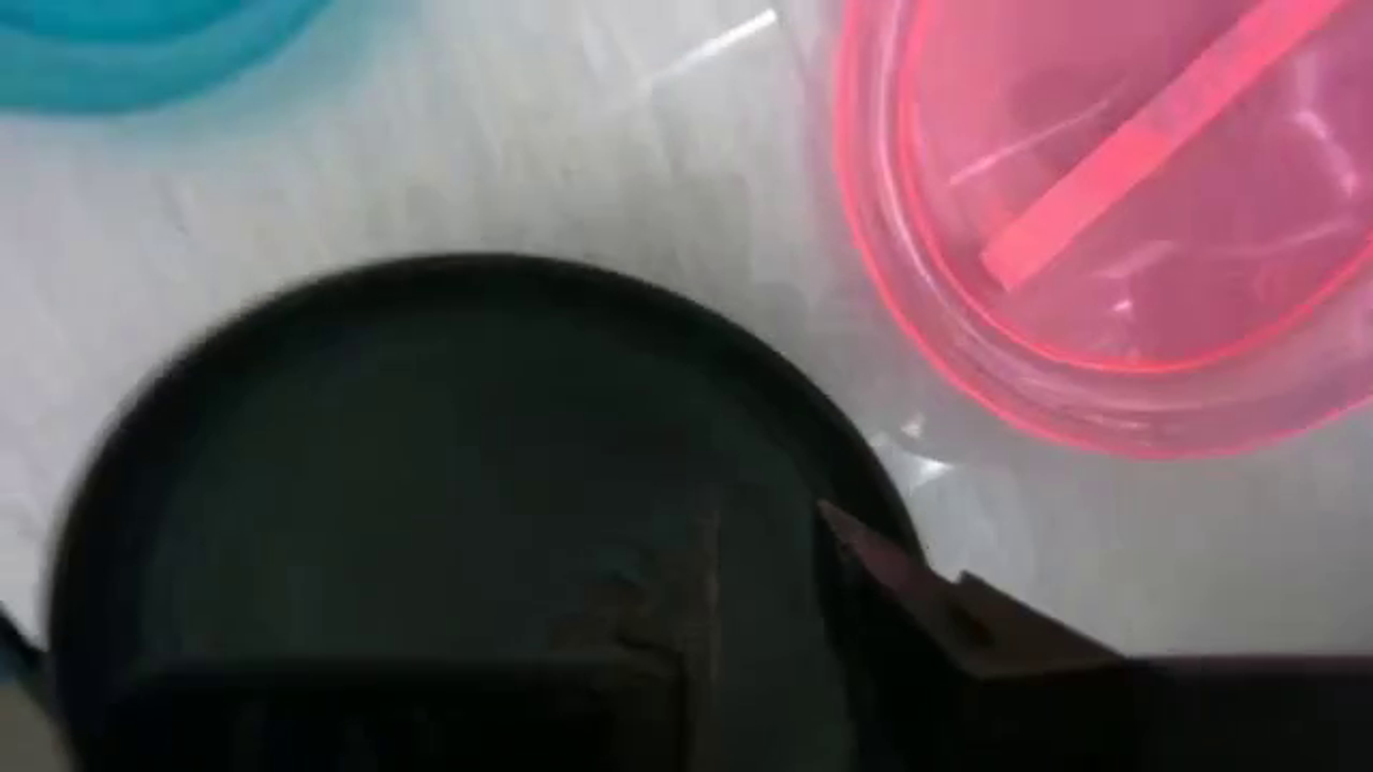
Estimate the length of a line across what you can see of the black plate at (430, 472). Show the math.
Real span ≈ 19.1 cm
Edge pixels: (77, 497), (907, 521)
Span in pixels = √((907 − 77)² + (521 − 497)²) = 830 px
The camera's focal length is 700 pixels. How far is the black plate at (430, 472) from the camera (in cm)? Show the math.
Depth = focal length × real span ÷ span in pixels = 700 × 19.1 ÷ 830 = 16.1 cm
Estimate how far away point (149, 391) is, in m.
0.16
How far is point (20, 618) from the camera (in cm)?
18.2
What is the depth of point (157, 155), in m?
0.16
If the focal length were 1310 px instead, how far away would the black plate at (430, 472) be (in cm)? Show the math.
Depth = focal length × real span ÷ span in pixels = 1310 × 19.1 ÷ 830 = 30.1 cm
